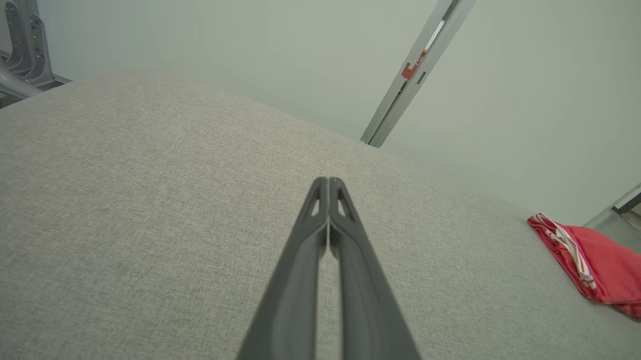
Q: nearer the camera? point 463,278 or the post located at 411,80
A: point 463,278
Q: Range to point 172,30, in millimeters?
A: 634mm
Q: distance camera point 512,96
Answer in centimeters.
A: 69.5cm
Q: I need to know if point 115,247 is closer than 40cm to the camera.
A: yes
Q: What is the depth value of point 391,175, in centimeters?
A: 39.5cm
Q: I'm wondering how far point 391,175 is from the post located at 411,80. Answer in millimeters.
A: 424mm
